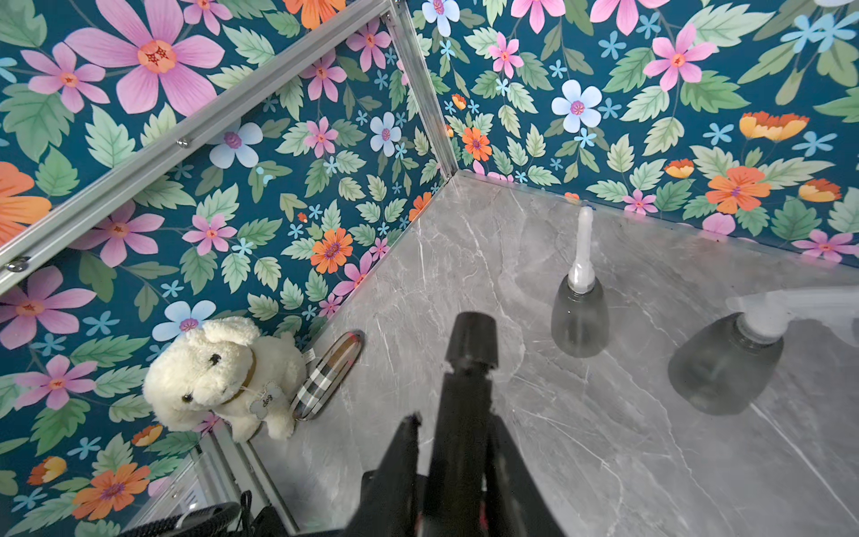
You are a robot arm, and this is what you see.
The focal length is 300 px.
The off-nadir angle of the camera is 42 deg.
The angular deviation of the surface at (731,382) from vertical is 7 deg.
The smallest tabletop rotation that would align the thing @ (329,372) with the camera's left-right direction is 53 deg.
